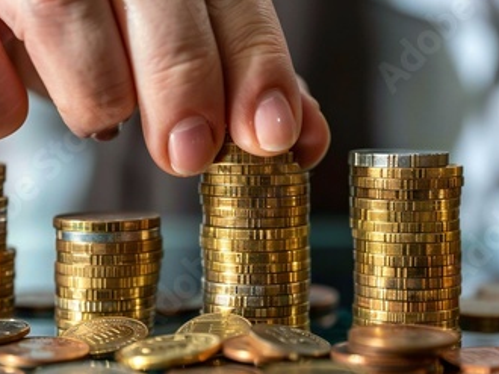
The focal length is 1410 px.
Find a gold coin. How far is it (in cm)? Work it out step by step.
Location: (407, 171)
Edges: (350, 171), (463, 171)
Size in pixels = 463 - 350 = 113 px
Real size ~ 2.3 cm
Depth = focal length * real size / size in pixels = 1410 * 2.3 / 113 = 28.7 cm
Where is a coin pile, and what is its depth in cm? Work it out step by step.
Location: (256, 238)
Edges: (247, 153), (263, 321)
Size in pixels = sqrt((263 - 247)**2 + (321 - 153)**2) = 169 px
Real size ~ 3.4 cm
Depth = focal length * real size / size in pixels = 1410 * 3.4 / 169 = 28.4 cm
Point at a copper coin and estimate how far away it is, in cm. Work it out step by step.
Location: (402, 338)
Edges: (348, 336), (460, 339)
Size in pixels = sqrt((460 - 348)**2 + (339 - 336)**2) = 112 px
Real size ~ 2.1 cm
Depth = focal length * real size / size in pixels = 1410 * 2.1 / 112 = 26.4 cm
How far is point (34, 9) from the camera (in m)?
0.269
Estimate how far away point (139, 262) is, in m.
0.294
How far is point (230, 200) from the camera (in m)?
0.287
